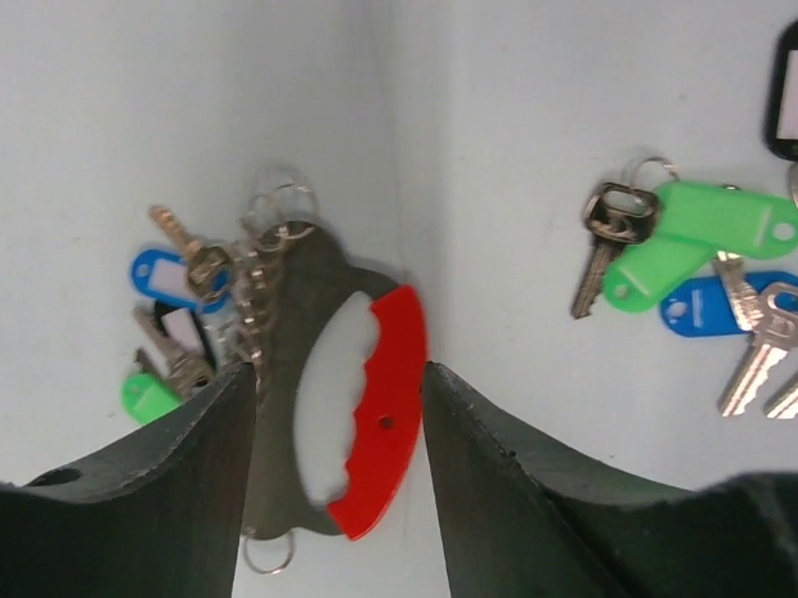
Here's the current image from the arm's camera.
Q: How much does the wrist need to advance for the fingertips to be even with the green key located at <148, 398> in mm? A rough figure will do. Leave out the unit.
A: 55
Q: Left or right: where is the green key located at <148, 398> relative to the jaws?
A: left
Q: How far to the side of the end effector does the blue key located at <694, 309> lie in mm? A rough figure will do. Leave out the unit. Use signs: + is right.
A: +134
